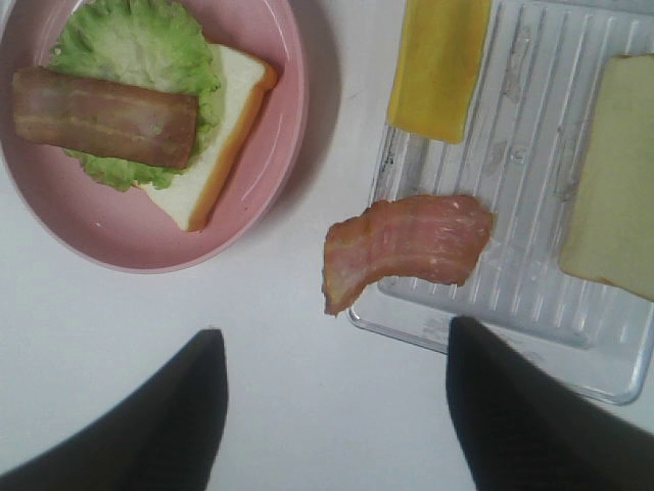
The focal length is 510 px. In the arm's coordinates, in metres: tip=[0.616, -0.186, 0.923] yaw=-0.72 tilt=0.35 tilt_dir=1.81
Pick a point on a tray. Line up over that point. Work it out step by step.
Tray: at (585, 331)
Going straight down, the gripper lands at: (406, 241)
Error right in the image ≈ 0.092 m
Error up in the image ≈ -0.047 m
Image right, in the arm's axes = (cos(yaw), sin(yaw)) = (cos(-0.72), sin(-0.72)) = (0.752, -0.659)
Image up, in the arm's axes = (-sin(yaw), cos(yaw)) = (0.659, 0.752)
Move = error right * image right + error up * image up = 0.092 * (0.752, -0.659) + (-0.047) * (0.659, 0.752) = (0.038, -0.096) m
New position = tip + move = (0.616, -0.186) + (0.038, -0.096) = (0.654, -0.282) m
Length of the move = sqrt(0.038^2 + (-0.096)^2) = 0.103 m
Already lined up (within 0.02 m)? 0.103 >= 0.02, so no
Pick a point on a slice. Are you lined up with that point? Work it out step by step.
Slice: at (607, 250)
Going straight down, the gripper lands at: (406, 241)
Error right in the image ≈ 0.089 m
Error up in the image ≈ 0.005 m
Image right, in the arm's axes = (cos(yaw), sin(yaw)) = (cos(-0.72), sin(-0.72)) = (0.752, -0.659)
Image up, in the arm's axes = (-sin(yaw), cos(yaw)) = (0.659, 0.752)
Move = error right * image right + error up * image up = 0.089 * (0.752, -0.659) + 0.005 * (0.659, 0.752) = (0.070, -0.055) m
New position = tip + move = (0.616, -0.186) + (0.070, -0.055) = (0.686, -0.241) m
Length of the move = sqrt(0.070^2 + (-0.055)^2) = 0.089 m
Lined up (within 0.02 m)? 0.089 >= 0.02, so no
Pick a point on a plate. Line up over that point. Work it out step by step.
Plate: at (119, 230)
Going straight down, the gripper lands at: (406, 241)
Error right in the image ≈ -0.183 m
Error up in the image ≈ -0.006 m (as if seen from straight overhead; perspective puts the point's pixel above the landing spot)
Image right, in the arm's axes = (cos(yaw), sin(yaw)) = (cos(-0.72), sin(-0.72)) = (0.752, -0.659)
Image up, in the arm's axes = (-sin(yaw), cos(yaw)) = (0.659, 0.752)
Move = error right * image right + error up * image up = -0.183 * (0.752, -0.659) + (-0.006) * (0.659, 0.752) = (-0.142, 0.116) m
New position = tip + move = (0.616, -0.186) + (-0.142, 0.116) = (0.474, -0.070) m
Length of the move = sqrt((-0.142)^2 + 0.116^2) = 0.183 m
Already lined up (within 0.02 m)? 0.183 >= 0.02, so no
